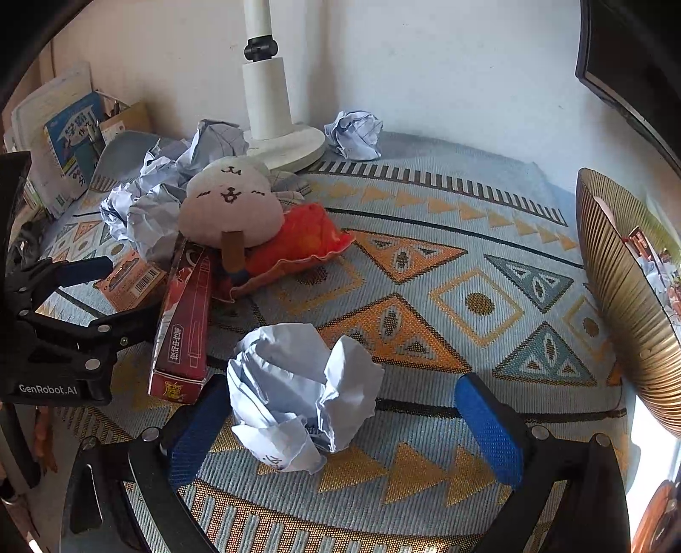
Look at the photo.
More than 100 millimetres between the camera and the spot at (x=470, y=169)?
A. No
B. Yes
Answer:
B. Yes
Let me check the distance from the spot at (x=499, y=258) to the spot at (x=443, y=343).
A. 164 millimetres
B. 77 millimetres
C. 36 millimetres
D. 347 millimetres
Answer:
B. 77 millimetres
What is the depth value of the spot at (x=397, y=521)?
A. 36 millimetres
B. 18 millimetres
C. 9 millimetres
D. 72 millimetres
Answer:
D. 72 millimetres
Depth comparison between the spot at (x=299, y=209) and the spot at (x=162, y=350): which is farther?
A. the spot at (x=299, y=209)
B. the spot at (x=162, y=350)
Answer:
A. the spot at (x=299, y=209)
